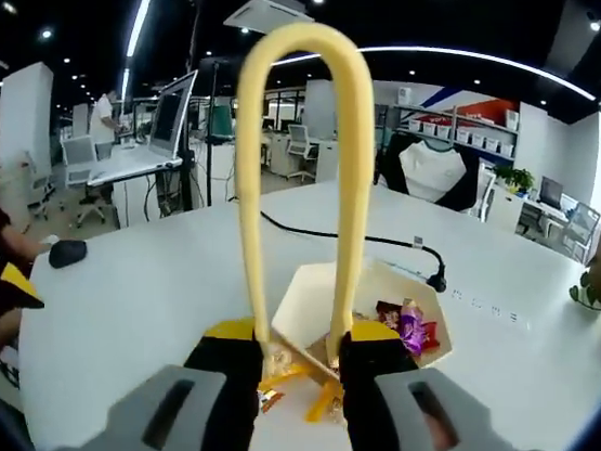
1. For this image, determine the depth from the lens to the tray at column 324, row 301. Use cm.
28 cm
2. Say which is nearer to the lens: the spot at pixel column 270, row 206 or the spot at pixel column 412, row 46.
the spot at pixel column 270, row 206
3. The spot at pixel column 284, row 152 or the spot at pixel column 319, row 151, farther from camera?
the spot at pixel column 284, row 152
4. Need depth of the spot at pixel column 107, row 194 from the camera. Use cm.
222 cm
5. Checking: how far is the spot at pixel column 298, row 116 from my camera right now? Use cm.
550 cm
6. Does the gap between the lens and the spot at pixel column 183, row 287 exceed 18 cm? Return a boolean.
true
